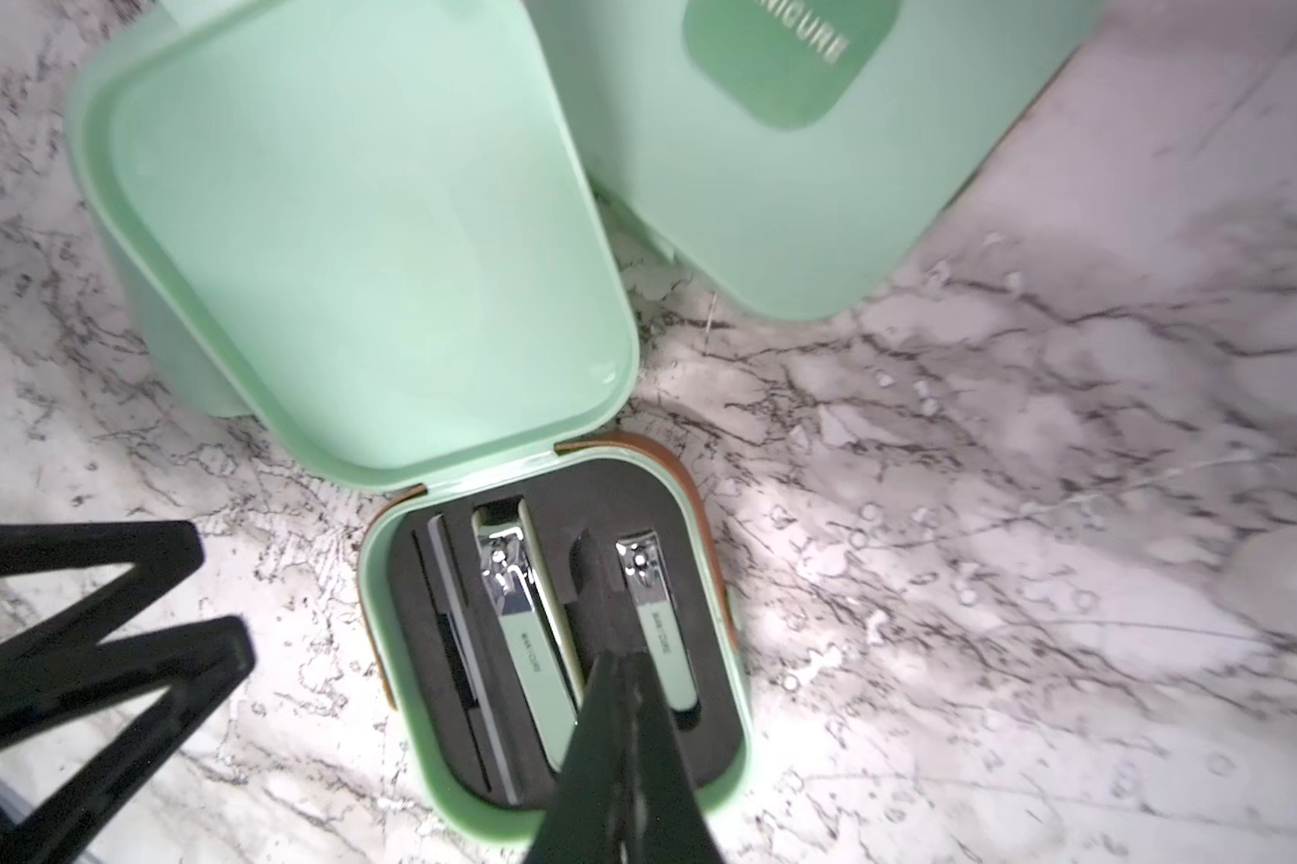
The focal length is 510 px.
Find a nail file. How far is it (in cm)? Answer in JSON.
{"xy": [434, 526], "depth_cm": 15.4}
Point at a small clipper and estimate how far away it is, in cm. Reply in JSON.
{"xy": [640, 556], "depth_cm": 14.8}
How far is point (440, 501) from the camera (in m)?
0.147
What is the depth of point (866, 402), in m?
0.146
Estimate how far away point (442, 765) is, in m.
0.166
